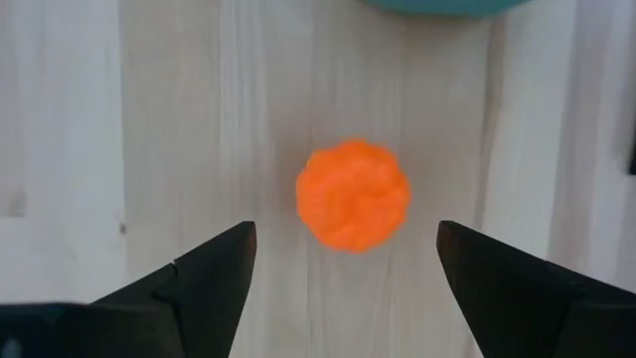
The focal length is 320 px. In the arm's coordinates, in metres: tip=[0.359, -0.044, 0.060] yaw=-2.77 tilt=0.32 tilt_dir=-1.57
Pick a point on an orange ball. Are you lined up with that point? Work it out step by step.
Orange ball: at (352, 183)
Where the gripper would land: (337, 223)
Offset right in the image ≈ 0.007 m
Offset up in the image ≈ 0.017 m
Image right, in the arm's axes = (cos(yaw), sin(yaw)) = (cos(-2.77), sin(-2.77)) = (-0.932, -0.363)
Image up, in the arm's axes = (-sin(yaw), cos(yaw)) = (0.363, -0.932)
Move = offset right · image right + offset up · image up = 0.007 · (-0.932, -0.363) + 0.017 · (0.363, -0.932) = (0.000, -0.018) m
Target = tip + move = (0.359, -0.044) + (0.000, -0.018) = (0.359, -0.062) m
Distance to move = √(0.000² + (-0.018)²) = 0.018 m
Lined up (within 0.02 m)? 0.018 < 0.02, so yes
